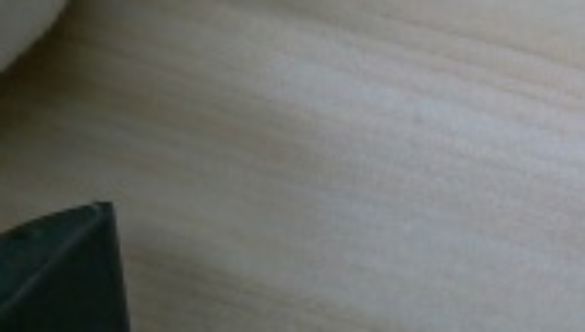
How far is pixel (521, 70) from pixel (552, 282) in cm?
Somewhere around 3.6 cm.
How far is pixel (384, 97) from pixel (42, 183) in cm?
Somewhere around 5.3 cm.
How far is pixel (340, 128) from pixel (203, 73) in cm?
Somewhere around 2.5 cm.
does pixel (521, 70) sit further than 9 cm away from the lens
Write 1 for yes and 0 for no.
1
i need the depth for pixel (384, 97)
Use cm.
Around 11.7 cm.
how far away is pixel (538, 254) from the camera in this shot
Use cm.
Estimated at 10.1 cm.
